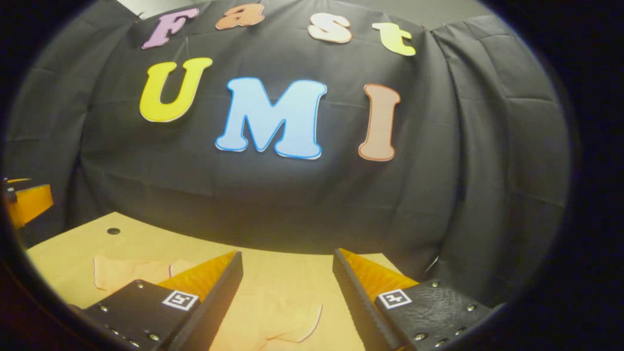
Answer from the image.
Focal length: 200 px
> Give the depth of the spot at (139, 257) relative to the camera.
around 30.8 cm
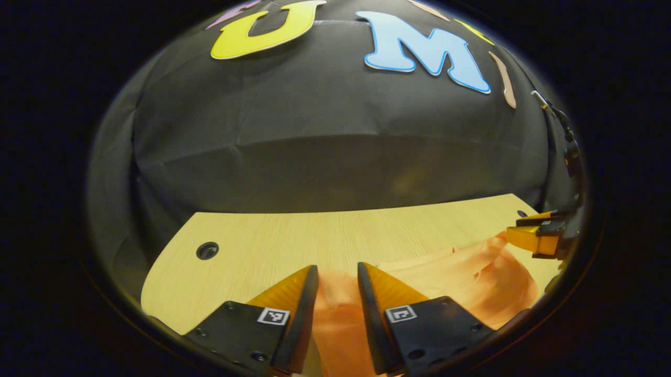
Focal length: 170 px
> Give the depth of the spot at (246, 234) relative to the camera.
around 30.2 cm
